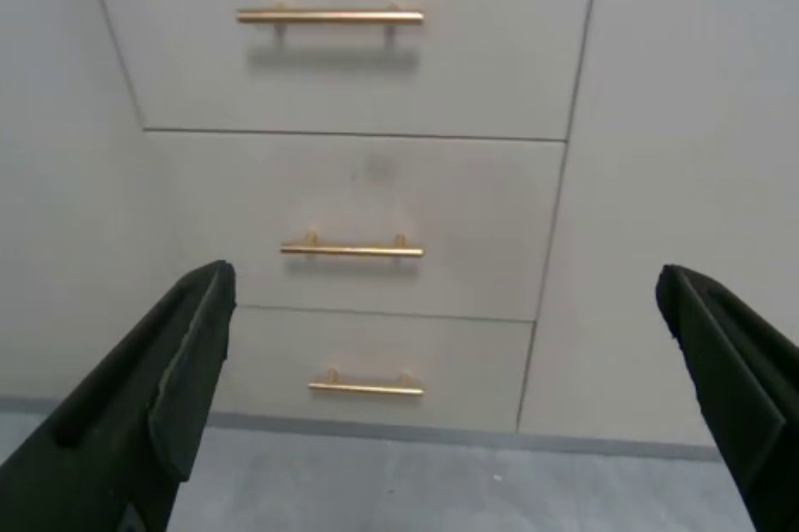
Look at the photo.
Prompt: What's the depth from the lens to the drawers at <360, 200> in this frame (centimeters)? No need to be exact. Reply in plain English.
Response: The distance from the camera to the drawers at <360, 200> is 58 centimeters.

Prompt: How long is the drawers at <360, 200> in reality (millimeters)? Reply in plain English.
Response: In real life, the drawers at <360, 200> is about 399 millimeters long.

